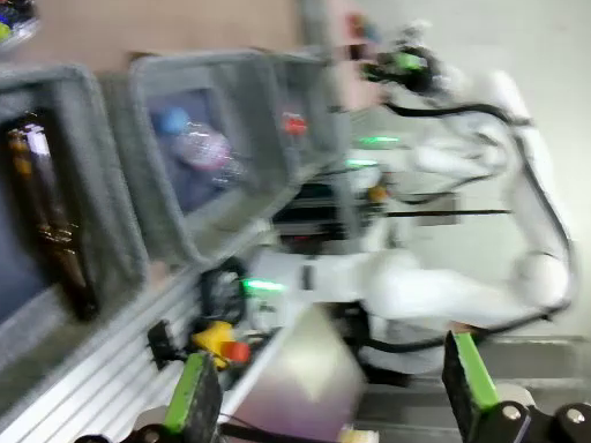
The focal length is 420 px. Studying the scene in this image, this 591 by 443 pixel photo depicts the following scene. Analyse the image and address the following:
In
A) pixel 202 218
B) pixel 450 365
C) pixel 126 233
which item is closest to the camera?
pixel 450 365

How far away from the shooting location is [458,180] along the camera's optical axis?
1870 millimetres

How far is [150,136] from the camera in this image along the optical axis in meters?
0.38

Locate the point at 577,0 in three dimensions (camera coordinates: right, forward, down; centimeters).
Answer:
(214.8, 237.0, -175.6)

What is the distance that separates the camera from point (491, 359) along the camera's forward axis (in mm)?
3503

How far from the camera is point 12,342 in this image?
0.30 m

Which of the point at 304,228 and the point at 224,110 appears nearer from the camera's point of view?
the point at 224,110

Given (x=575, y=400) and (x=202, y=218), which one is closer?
(x=202, y=218)

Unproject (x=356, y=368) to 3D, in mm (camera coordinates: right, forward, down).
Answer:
(199, 1311, 486)

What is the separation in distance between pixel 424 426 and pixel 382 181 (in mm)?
2137

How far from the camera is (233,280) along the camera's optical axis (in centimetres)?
90.5

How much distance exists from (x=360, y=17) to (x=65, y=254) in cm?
236.9

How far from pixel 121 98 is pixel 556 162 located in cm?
349.1

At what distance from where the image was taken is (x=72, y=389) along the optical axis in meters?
0.50

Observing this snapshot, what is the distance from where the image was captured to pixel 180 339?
29.70 inches

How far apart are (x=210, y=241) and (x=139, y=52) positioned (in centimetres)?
25.9

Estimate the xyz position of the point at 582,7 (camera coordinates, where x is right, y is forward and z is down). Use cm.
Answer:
(218.6, 237.5, -170.4)

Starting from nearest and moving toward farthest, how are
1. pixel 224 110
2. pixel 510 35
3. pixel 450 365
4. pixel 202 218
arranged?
pixel 450 365, pixel 202 218, pixel 224 110, pixel 510 35

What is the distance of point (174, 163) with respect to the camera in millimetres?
544

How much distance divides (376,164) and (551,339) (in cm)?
299.9

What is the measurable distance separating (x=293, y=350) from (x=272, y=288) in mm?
225

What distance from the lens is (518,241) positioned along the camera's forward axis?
10.995 feet

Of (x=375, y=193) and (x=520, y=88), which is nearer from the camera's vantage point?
(x=375, y=193)
